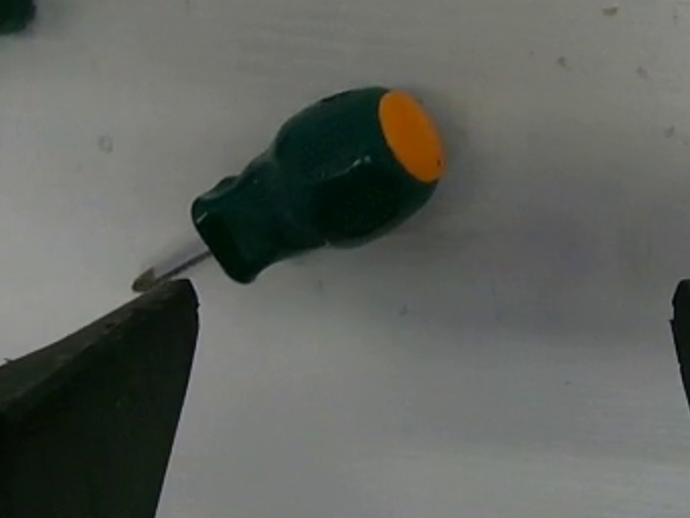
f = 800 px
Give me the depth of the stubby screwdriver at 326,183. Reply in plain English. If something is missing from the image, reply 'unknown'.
Measured from the camera, the stubby screwdriver at 326,183 is 17.0 cm away.

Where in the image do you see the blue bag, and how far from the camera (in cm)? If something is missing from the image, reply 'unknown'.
unknown

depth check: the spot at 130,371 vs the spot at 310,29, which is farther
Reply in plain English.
Looking at the spot at 130,371 and the spot at 310,29, the one further back is the spot at 310,29.

